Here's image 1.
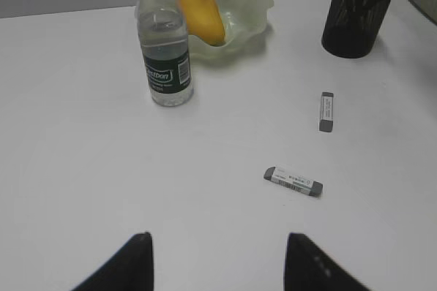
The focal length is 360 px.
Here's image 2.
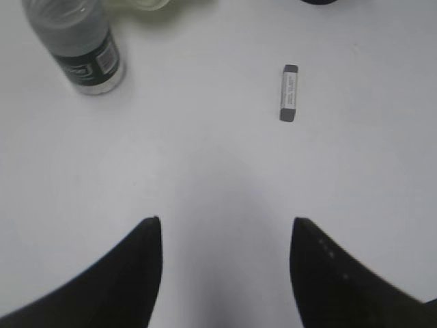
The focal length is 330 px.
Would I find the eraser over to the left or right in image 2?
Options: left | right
right
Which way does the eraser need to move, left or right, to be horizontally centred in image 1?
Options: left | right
left
